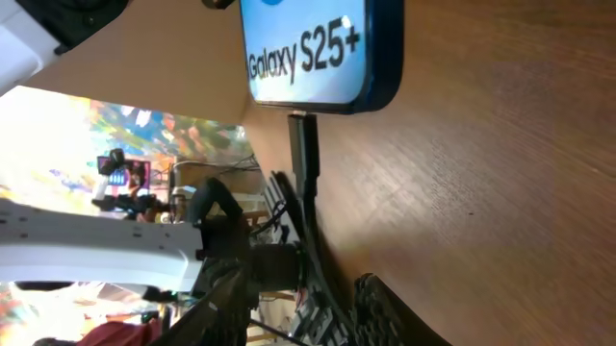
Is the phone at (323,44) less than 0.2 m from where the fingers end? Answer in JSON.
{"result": true}
